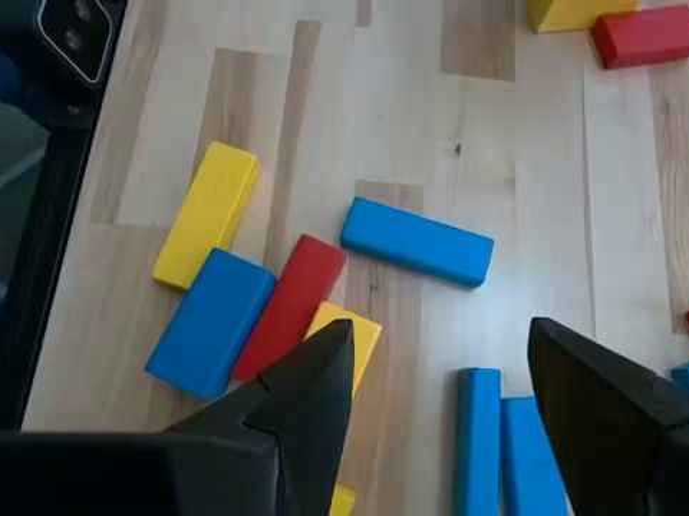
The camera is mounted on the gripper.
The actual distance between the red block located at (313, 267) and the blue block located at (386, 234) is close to 4 cm.
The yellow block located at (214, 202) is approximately 3 cm in width.
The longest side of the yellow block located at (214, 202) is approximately 7 cm.
